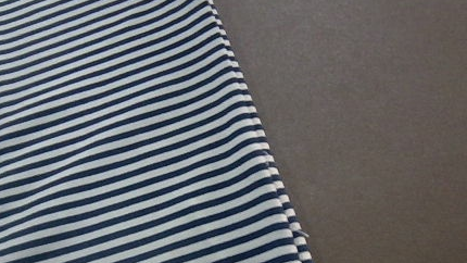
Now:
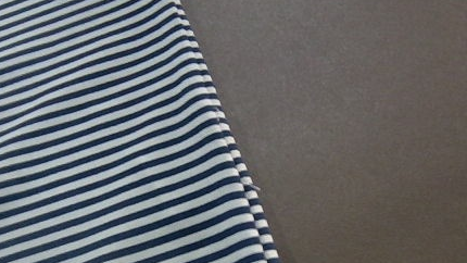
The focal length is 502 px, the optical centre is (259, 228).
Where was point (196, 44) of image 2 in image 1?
[245, 86]
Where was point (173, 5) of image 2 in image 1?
[223, 47]
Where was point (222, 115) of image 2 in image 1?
[271, 159]
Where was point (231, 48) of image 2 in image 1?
[280, 90]
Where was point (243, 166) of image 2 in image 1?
[292, 212]
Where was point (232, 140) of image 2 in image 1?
[281, 185]
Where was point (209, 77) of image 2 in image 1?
[258, 120]
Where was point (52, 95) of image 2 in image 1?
[105, 134]
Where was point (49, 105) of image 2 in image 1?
[102, 145]
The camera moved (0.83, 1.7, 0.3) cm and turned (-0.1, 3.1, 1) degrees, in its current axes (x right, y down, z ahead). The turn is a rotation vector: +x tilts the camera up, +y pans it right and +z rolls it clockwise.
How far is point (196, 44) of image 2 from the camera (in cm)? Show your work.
Same point in image 1: (245, 86)
Lens distortion: small
With the camera's turn undone = (245, 86) rotated by (0.1, -3.1, -1) degrees = (215, 85)
Disparity in y = 85 - 44 = 41 px
Pixels from centre = 85 - 228 = -143 px
Depth = (focal length × move down - pixels from centre × move ahead) / disparity = (502 × 1.7 - (-143) × 0.3) / 41 = (853.4 - (-42.9)) / 41 = 896.3 / 41 = 21.9 cm
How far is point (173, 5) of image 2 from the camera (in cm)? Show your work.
Same point in image 1: (223, 47)
Lens distortion: small
With the camera's turn undone = (223, 47) rotated by (0.1, -3.1, -1) degrees = (192, 46)
Disparity in y = 46 - 5 = 41 px
Pixels from centre = 46 - 228 = -182 px
Depth = (focal length × move down - pixels from centre × move ahead) / disparity = (502 × 1.7 - (-182) × 0.3) / 41 = (853.4 - (-54.6)) / 41 = 908 / 41 = 22.1 cm
